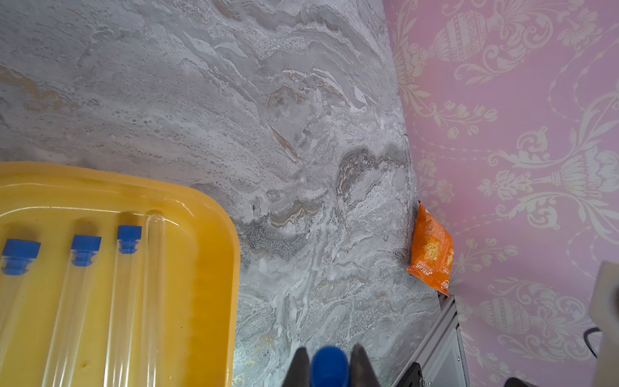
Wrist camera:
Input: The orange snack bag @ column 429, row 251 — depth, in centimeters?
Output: About 49.3 cm
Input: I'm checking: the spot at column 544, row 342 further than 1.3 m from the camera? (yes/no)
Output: No
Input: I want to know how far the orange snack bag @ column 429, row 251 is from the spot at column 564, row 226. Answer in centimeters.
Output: About 24.6 cm
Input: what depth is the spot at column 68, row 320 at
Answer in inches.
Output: About 8.0 in
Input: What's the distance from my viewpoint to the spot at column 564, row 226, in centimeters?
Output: About 46.5 cm
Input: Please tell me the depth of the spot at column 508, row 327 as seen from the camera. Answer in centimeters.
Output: About 56.8 cm
